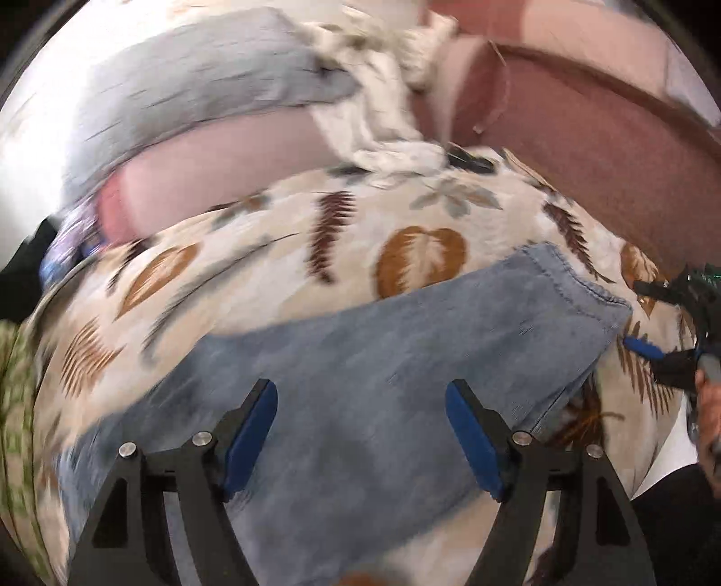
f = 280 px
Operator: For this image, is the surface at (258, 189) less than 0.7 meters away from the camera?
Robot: Yep
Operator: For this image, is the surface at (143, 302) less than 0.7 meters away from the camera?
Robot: Yep
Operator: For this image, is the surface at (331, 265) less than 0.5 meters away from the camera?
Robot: Yep
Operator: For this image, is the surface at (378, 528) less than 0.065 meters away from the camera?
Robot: Nope
